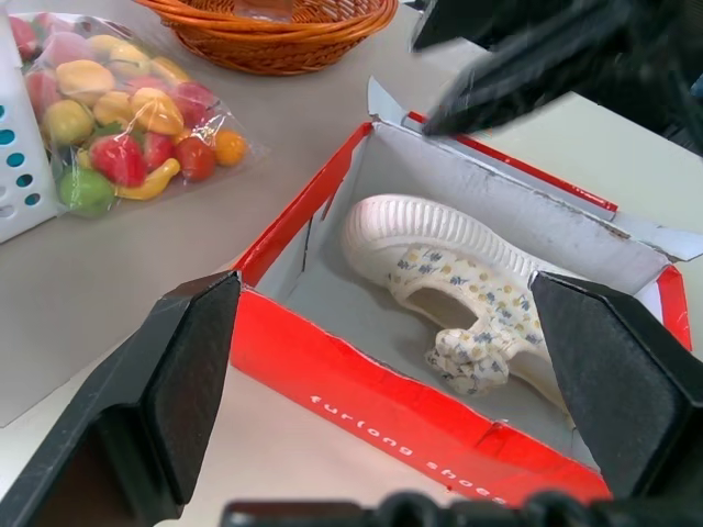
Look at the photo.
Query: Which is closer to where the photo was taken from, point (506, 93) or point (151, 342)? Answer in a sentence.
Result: Point (151, 342) is in front.
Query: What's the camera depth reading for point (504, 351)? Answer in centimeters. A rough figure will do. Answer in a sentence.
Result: It's roughly 19 cm from the lens.
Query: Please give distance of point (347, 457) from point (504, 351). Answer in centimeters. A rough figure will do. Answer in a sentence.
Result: The distance is about 9 cm.
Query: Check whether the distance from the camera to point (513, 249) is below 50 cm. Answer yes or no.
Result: Yes
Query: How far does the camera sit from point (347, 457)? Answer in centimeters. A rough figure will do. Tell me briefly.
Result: About 20 cm from the camera.
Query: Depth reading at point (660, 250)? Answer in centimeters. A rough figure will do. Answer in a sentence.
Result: The depth is 23 cm.
